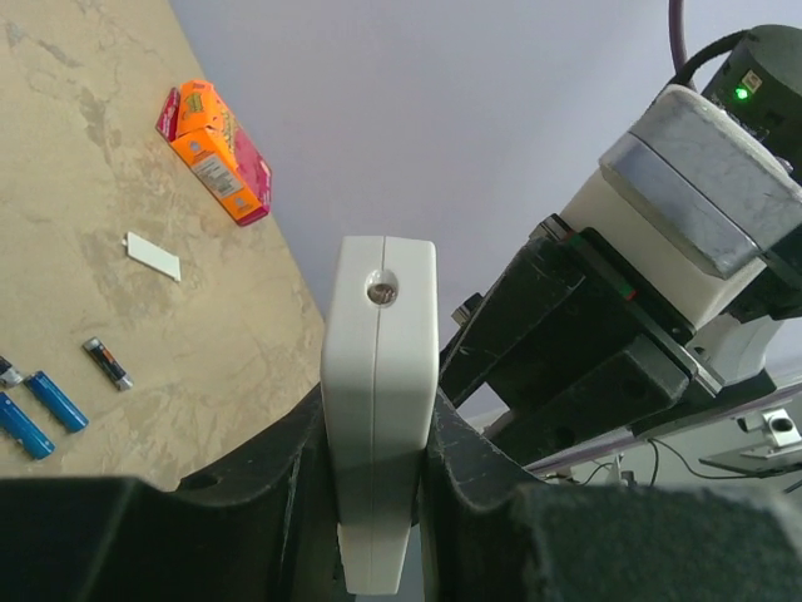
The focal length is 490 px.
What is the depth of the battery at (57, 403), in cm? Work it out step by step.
Real span ≈ 4.3 cm
Opposite edges: (30, 375), (81, 428)
Span in pixels = √((81 - 30)² + (428 - 375)²) = 74 px
Distance from the camera = focal length × real span / span in pixels = 490 × 4.3 / 74 = 28.5 cm
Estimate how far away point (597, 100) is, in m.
0.694
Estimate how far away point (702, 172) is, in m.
0.109
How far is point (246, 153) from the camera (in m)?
0.612
